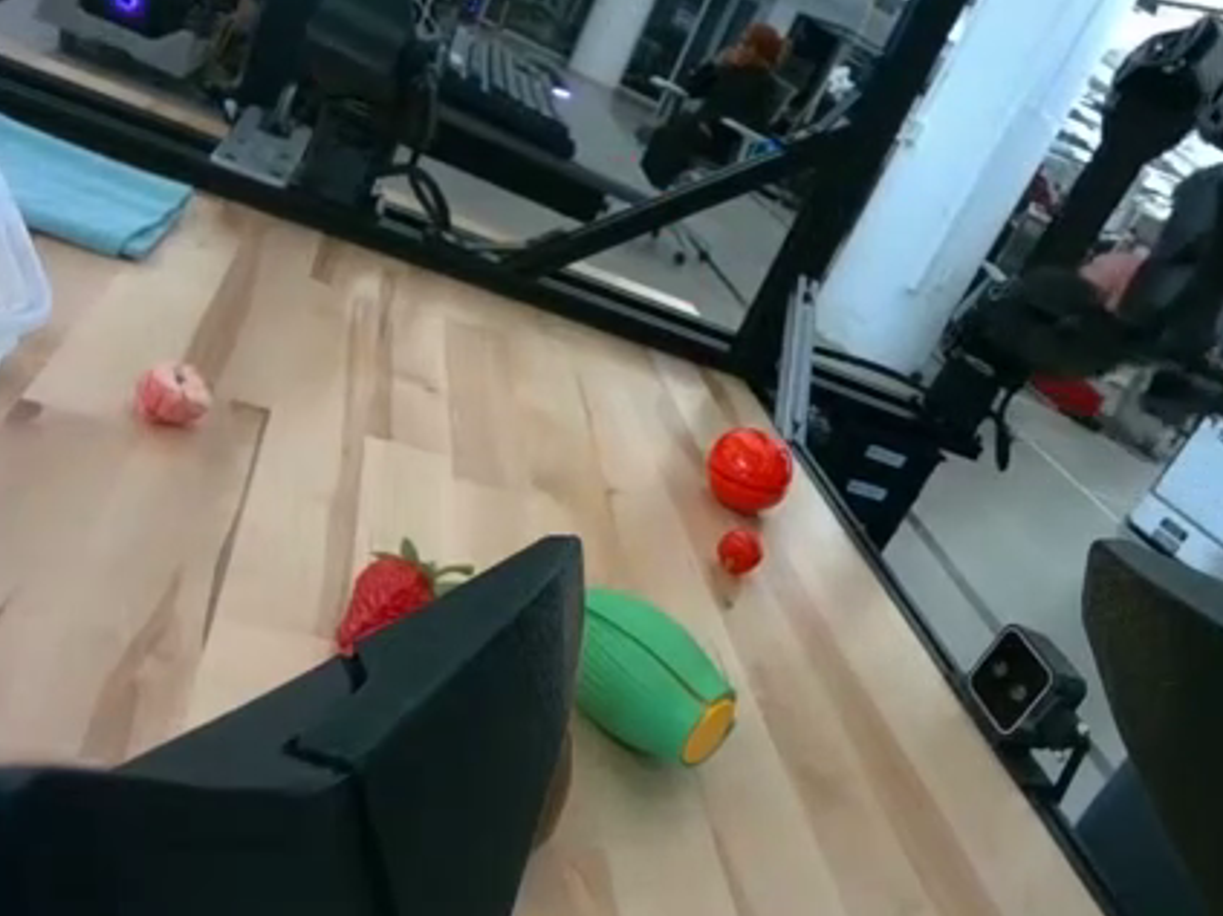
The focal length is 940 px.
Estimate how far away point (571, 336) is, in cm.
73.6
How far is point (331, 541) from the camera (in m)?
0.39
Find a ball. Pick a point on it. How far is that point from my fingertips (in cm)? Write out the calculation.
Where the fingertips would meet: pixel (840, 577), depth ≈ 11.0 cm
Ball: pixel (750, 460), depth ≈ 59.4 cm
Forward = object depth − fingertip depth = 59.4 − 11.0 = 48.4 cm
Right of the fingertips ≈ -1.2 cm
Down from the fingertips ≈ 1.1 cm
Straight-line distance = √(forward² + right² + down²) = √(48.4² + (-1.2)² + 1.1²) = 48.4 cm
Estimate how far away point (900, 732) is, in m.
0.46
